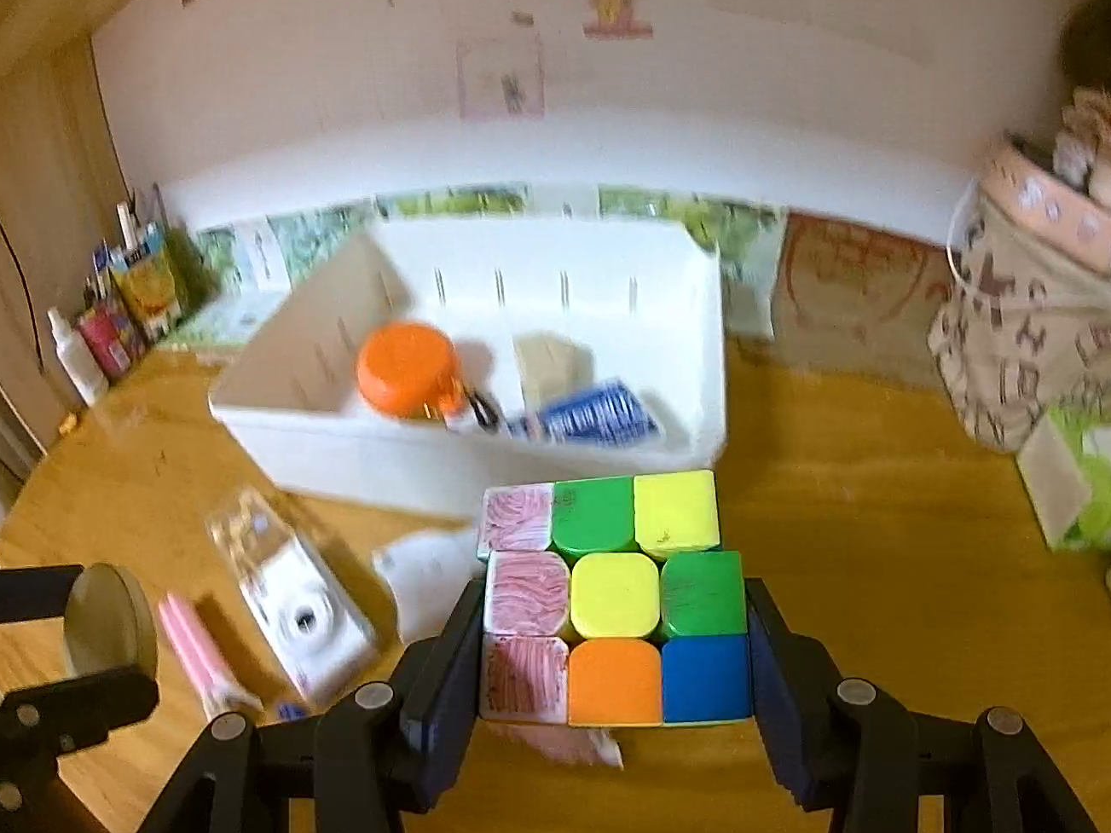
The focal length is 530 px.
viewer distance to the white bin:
24.9 cm
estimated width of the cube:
1.8 cm
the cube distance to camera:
10.2 cm
